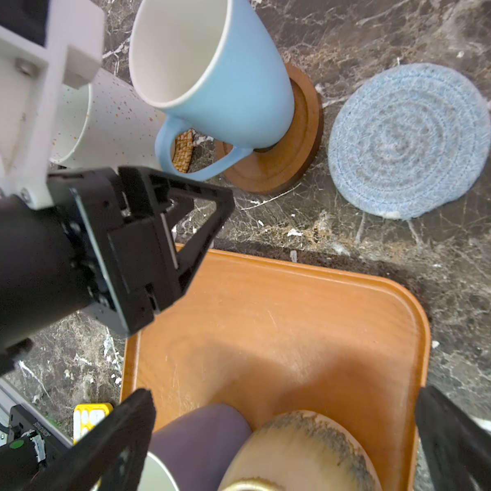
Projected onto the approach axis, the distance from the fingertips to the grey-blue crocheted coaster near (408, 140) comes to 14.6 centimeters.
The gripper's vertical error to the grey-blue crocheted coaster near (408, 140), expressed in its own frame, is 6.3 centimeters up.
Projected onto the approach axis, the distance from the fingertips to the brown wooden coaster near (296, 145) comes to 18.5 centimeters.
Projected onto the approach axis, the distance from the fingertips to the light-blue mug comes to 11.1 centimeters.
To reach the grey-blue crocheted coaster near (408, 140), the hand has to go right.
